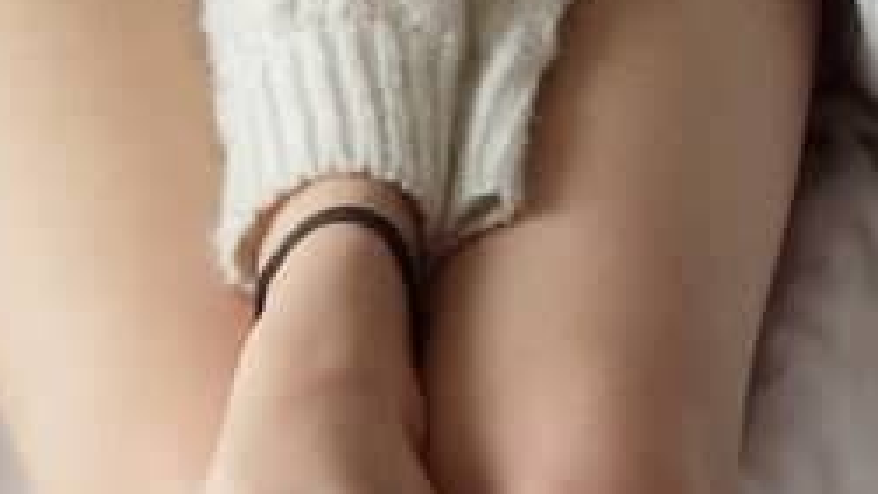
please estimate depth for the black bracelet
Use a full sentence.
The black bracelet lies at roughly 111.1 centimeters from the camera.

